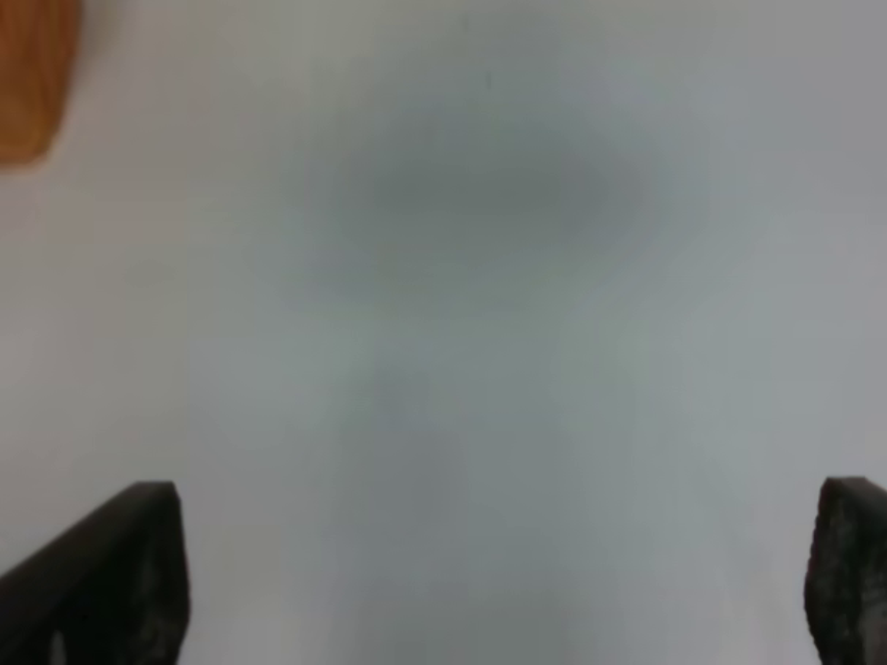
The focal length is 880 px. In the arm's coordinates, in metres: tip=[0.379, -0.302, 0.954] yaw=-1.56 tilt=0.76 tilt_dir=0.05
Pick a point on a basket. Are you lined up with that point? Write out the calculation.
Basket: at (32, 66)
Going straight down, the gripper lands at: (504, 617)
Gap right in the picture ≈ -0.206 m
Gap up in the picture ≈ 0.238 m
Picture right, in the arm's axes = (cos(yaw), sin(yaw)) = (cos(-1.56), sin(-1.56)) = (0.011, -1.000)
Picture up, in the arm's axes = (-sin(yaw), cos(yaw)) = (1.000, 0.011)
Move = gap right × picture right + gap up × picture up = -0.206 × (0.011, -1.000) + 0.238 × (1.000, 0.011) = (0.236, 0.209) m
Target = tip + move = (0.379, -0.302) + (0.236, 0.209) = (0.615, -0.093) m
Length of the move = √(0.236² + 0.209²) = 0.315 m
Lined up (within 0.02 m)? 0.315 ≥ 0.02, so no
